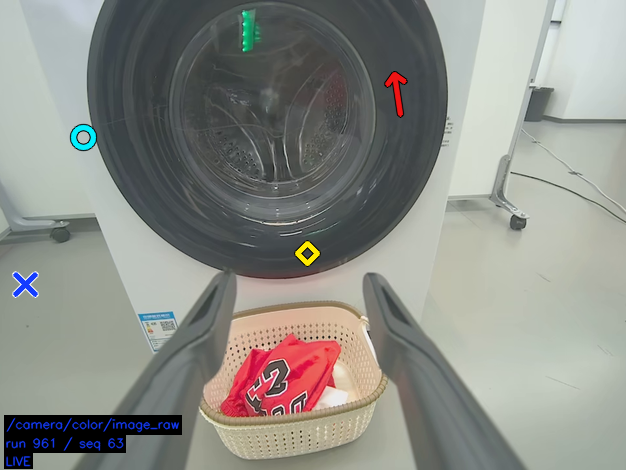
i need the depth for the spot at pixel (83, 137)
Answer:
47.0cm
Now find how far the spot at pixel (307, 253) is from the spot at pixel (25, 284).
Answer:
81.9cm
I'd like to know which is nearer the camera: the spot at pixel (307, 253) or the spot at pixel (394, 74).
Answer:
The spot at pixel (394, 74)
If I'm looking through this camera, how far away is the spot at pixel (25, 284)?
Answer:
80.7cm
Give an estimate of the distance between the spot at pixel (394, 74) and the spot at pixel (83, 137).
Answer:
46.4cm
